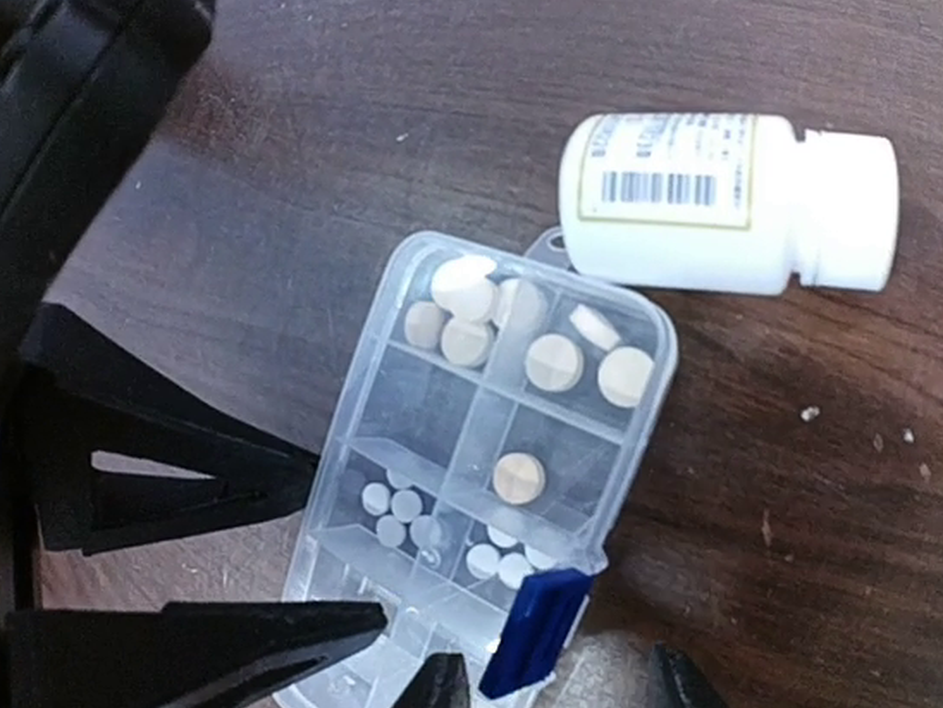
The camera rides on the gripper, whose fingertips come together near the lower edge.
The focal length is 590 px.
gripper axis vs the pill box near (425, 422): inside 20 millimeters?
No.
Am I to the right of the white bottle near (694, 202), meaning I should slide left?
No.
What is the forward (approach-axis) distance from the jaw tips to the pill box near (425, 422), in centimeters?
Approximately 5.4 centimeters.
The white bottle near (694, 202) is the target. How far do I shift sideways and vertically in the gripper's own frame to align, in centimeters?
You'd move 2.2 centimeters right and 7.5 centimeters up.
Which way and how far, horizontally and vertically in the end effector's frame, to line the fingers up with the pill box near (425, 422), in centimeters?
The gripper should go 3.0 centimeters left and 2.2 centimeters up.
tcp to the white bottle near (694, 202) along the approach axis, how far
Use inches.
Estimated 1.2 inches.
